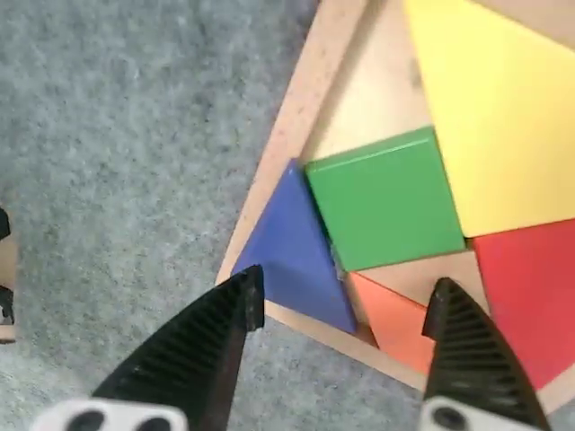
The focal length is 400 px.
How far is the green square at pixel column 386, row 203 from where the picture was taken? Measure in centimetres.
10.9 cm
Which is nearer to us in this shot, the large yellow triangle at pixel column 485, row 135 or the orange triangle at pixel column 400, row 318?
The large yellow triangle
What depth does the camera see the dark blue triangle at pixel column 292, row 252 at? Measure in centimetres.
12.4 cm
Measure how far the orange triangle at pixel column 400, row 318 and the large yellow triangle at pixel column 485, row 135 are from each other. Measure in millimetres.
61 mm
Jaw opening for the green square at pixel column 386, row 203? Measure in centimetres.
3.5 cm
